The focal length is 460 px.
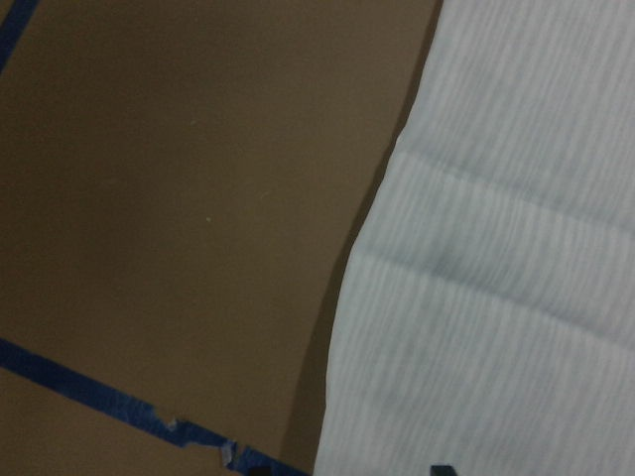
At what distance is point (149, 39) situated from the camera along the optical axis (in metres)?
0.19

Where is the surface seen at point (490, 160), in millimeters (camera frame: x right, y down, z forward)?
(69, -32, 184)

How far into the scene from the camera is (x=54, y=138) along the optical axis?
18.4cm

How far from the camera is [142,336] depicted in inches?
6.94

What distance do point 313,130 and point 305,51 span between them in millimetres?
34

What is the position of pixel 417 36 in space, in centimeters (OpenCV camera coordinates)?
(4.1, -8.4, 19.0)

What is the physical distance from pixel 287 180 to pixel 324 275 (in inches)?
1.58

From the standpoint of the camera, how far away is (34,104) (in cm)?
18.6

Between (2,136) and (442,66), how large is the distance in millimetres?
179

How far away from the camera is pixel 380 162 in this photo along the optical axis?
0.604 feet

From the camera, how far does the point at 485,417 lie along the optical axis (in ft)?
0.57

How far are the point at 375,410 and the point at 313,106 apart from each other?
12.1cm

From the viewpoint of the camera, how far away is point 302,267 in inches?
7.06

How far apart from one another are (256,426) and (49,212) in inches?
4.56

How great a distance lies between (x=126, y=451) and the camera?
0.17 m

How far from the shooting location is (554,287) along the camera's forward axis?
0.18 m

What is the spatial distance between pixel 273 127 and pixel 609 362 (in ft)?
0.52

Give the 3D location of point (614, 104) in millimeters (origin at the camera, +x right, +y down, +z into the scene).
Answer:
(121, -55, 187)
